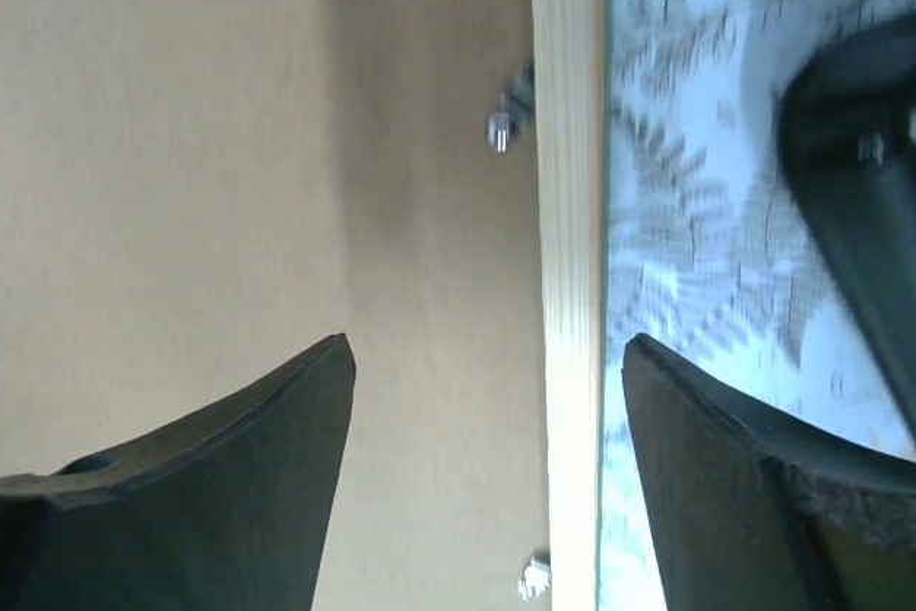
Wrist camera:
- Does the TCP fall short of the metal turn clip at column 501, row 132 after 70 mm along its heading? (Y/N)
- N
